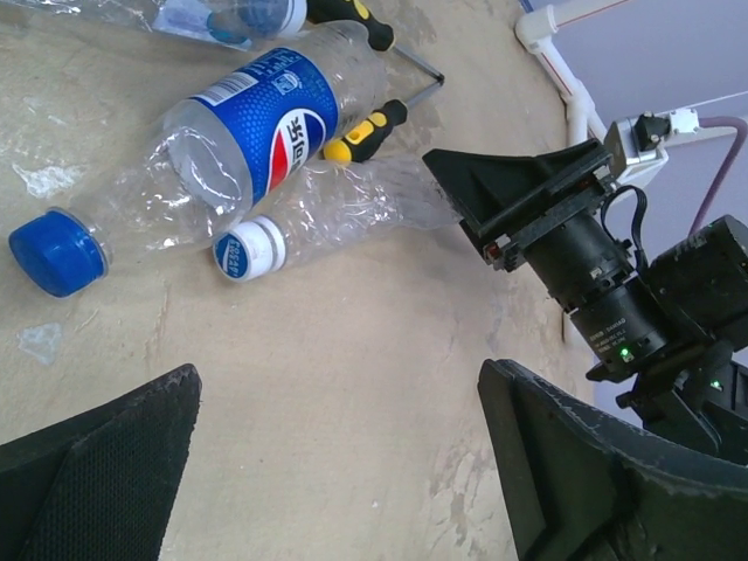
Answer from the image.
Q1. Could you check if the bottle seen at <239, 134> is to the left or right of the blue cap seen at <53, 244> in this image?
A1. right

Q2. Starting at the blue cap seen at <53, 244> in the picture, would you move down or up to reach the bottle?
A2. up

